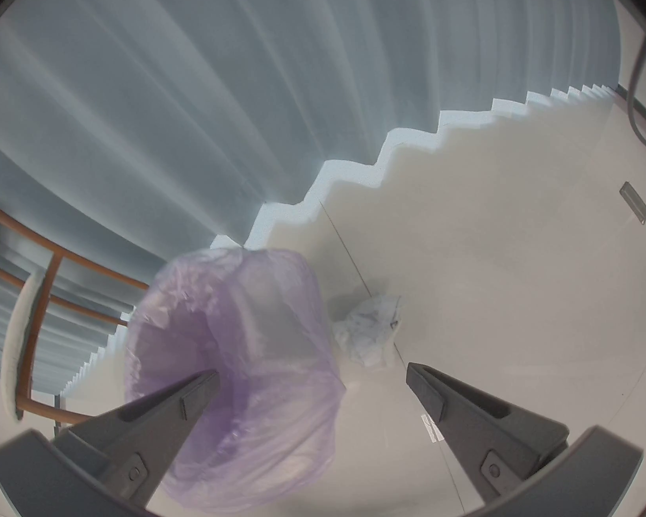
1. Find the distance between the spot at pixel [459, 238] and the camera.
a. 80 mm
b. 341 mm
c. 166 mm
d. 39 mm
b. 341 mm
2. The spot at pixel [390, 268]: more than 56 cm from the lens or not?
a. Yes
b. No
b. No
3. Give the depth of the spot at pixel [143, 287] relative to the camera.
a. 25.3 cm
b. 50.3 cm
b. 50.3 cm
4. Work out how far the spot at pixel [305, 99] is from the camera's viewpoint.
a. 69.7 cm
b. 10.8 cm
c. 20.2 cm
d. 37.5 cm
d. 37.5 cm
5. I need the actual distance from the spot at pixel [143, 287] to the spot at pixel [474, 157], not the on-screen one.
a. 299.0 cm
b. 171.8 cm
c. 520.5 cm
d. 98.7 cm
d. 98.7 cm
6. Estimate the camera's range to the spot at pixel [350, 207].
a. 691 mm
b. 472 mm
b. 472 mm
